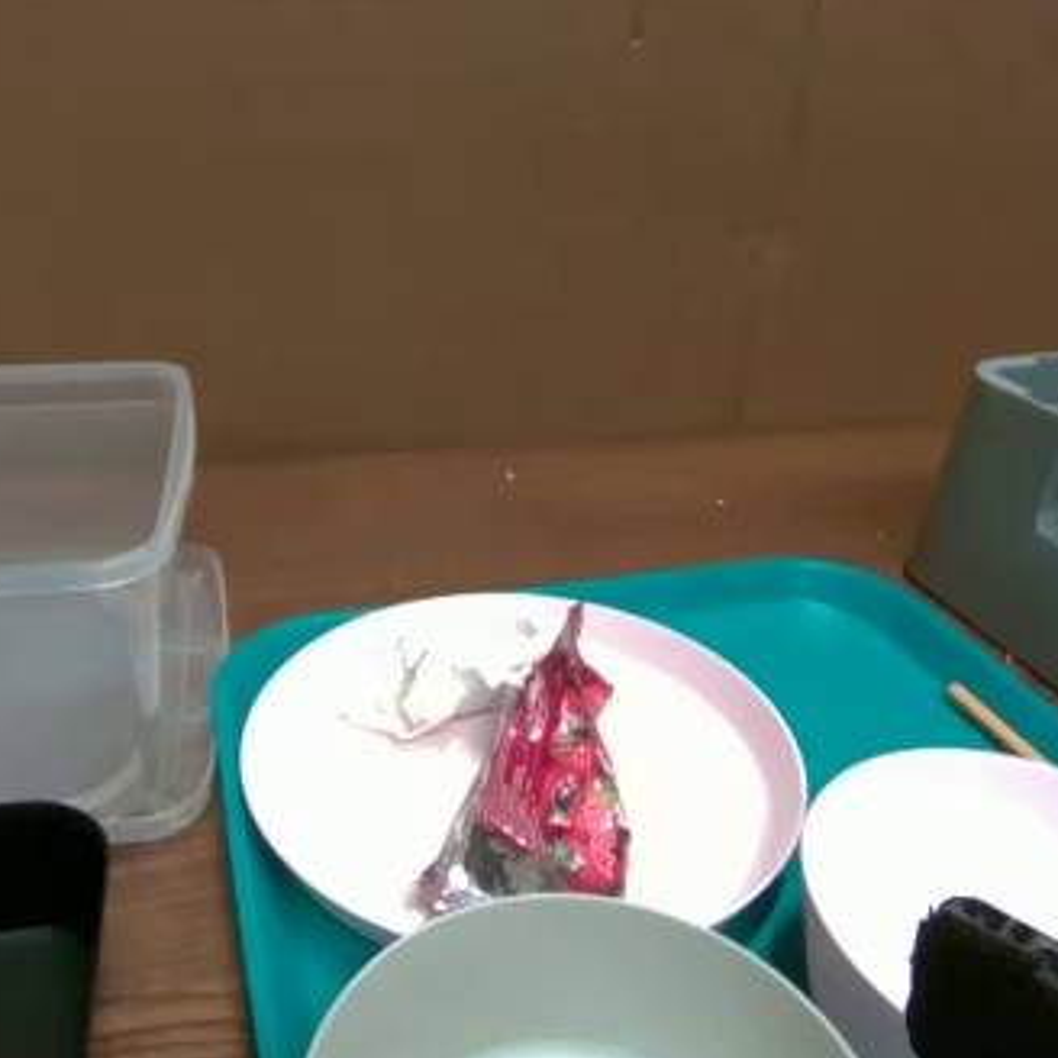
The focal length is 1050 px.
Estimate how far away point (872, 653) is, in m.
0.445
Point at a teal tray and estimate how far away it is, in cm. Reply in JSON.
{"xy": [853, 656], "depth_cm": 44.2}
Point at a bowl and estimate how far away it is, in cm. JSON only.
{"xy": [546, 988], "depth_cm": 26.5}
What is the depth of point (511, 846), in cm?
29.8
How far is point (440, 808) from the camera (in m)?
0.350
